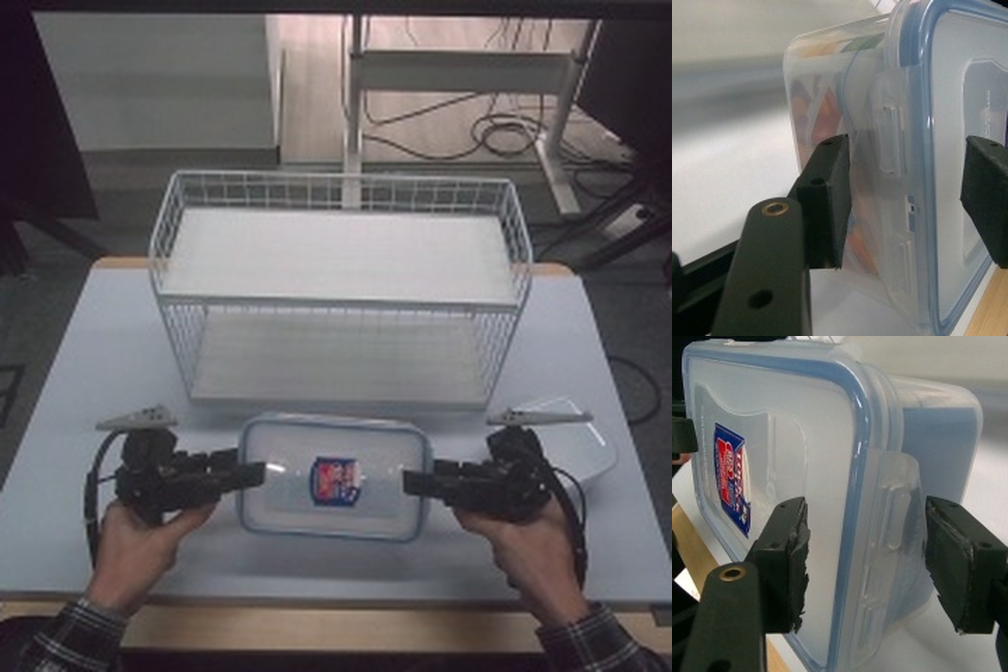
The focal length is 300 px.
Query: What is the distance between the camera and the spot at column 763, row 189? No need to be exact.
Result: 196 mm
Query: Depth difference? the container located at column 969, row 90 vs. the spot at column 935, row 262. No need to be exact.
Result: 27 mm
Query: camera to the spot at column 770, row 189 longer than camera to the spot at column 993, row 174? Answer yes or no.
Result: Yes
